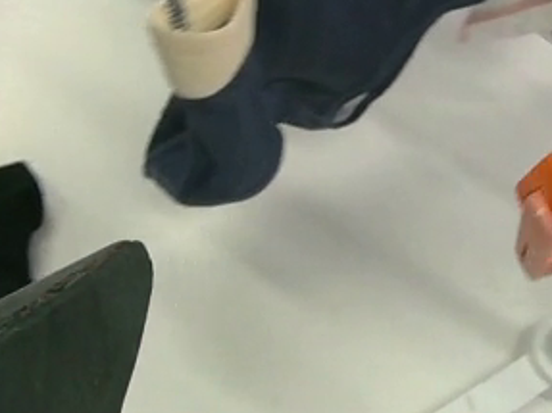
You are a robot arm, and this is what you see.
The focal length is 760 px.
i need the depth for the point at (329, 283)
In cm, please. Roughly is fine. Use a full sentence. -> Along the camera's viewing axis, the point at (329, 283) is 57 cm out.
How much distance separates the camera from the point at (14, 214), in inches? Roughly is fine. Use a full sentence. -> The distance from the camera to the point at (14, 214) is 21 in.
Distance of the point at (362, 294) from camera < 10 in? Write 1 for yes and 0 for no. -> 0
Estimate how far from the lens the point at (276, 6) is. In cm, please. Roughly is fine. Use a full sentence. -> Seen from the camera, the point at (276, 6) lies at a depth of 37 cm.
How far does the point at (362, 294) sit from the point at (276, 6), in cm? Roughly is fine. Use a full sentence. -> The actual distance between the point at (276, 6) and the point at (362, 294) is close to 26 cm.
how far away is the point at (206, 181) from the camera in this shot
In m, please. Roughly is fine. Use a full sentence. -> In this image, the depth of the point at (206, 181) is roughly 0.37 m.
